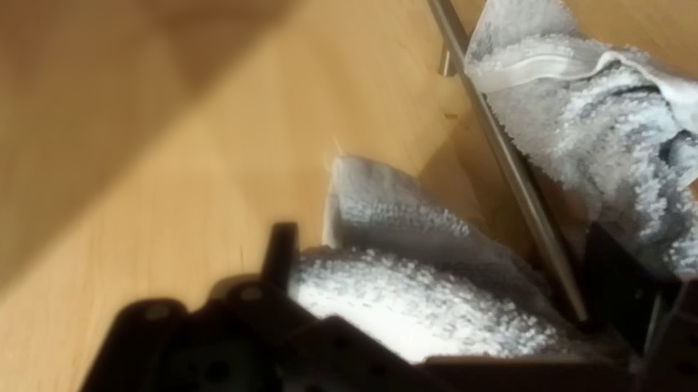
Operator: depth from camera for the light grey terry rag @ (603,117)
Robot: It's 18.2 cm away.
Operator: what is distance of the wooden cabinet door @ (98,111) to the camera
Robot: 28.7 cm or so.
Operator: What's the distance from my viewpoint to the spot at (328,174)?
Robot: I'd estimate 25.5 cm.
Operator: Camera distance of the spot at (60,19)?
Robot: 34.2 cm.
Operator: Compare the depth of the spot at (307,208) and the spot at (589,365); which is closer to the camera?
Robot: The spot at (589,365) is nearer the lens.
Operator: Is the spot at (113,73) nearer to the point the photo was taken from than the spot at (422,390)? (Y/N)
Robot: N.
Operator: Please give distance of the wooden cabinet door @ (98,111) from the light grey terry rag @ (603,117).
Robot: 24.8 cm
